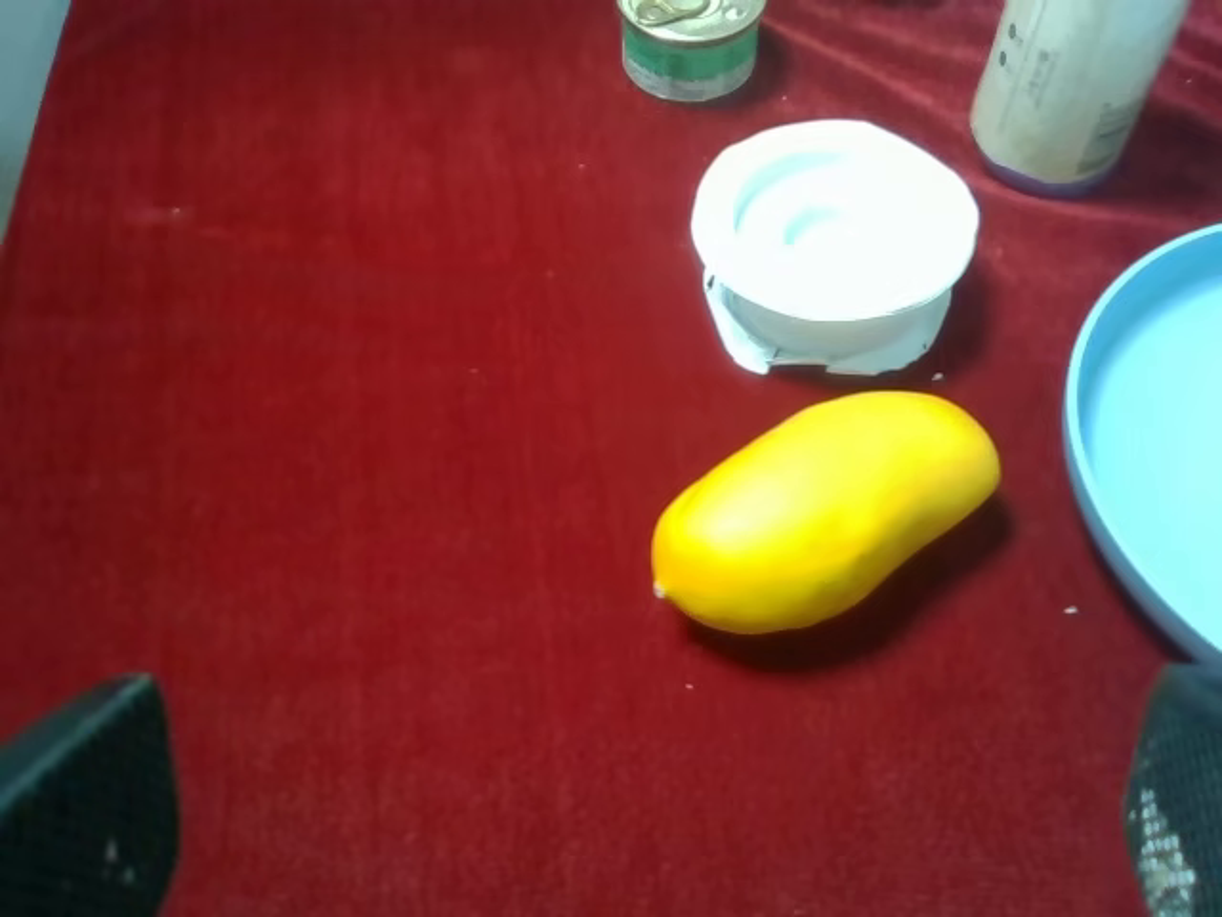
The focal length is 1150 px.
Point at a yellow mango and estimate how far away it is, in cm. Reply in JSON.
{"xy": [816, 511], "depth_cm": 34.3}
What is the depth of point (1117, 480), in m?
0.404
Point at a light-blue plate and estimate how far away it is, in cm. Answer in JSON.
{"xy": [1142, 386], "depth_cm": 42.6}
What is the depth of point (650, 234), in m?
0.471
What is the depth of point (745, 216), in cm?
43.5
